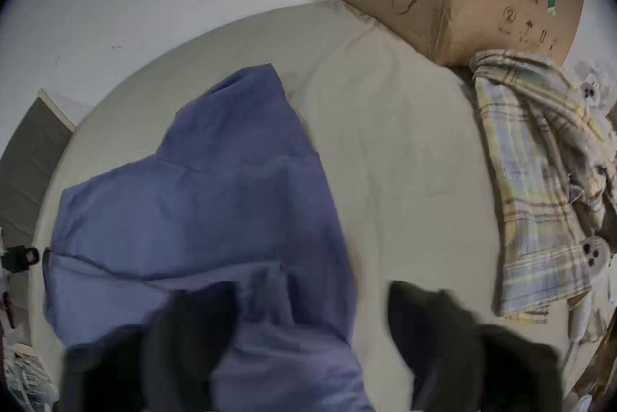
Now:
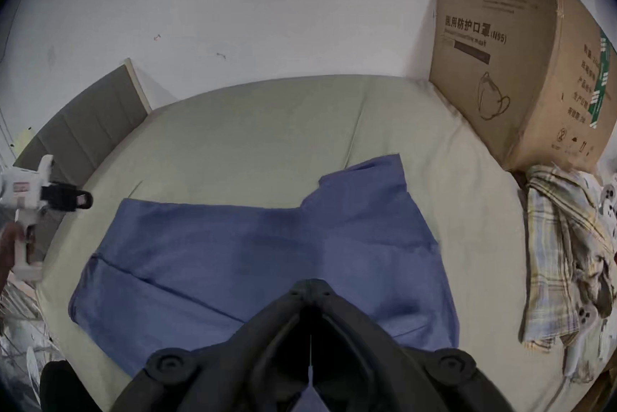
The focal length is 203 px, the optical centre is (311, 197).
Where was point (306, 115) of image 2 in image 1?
[186, 71]
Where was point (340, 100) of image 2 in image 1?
[227, 42]
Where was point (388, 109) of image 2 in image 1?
[279, 33]
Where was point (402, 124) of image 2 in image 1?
[291, 41]
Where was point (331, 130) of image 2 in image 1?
[205, 76]
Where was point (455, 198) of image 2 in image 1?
[353, 100]
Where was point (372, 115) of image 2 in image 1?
[255, 45]
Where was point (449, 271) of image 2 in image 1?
[341, 208]
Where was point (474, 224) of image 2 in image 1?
[388, 129]
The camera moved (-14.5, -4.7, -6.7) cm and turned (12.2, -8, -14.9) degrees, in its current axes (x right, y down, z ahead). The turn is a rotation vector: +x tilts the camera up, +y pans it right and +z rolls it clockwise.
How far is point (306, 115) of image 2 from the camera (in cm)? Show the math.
Same point in image 1: (186, 71)
Lens distortion: too large to triangulate
Estimated depth: about 51.0 cm
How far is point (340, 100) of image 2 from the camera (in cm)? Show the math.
Same point in image 1: (227, 42)
Lens distortion: too large to triangulate
Estimated depth: about 56.2 cm
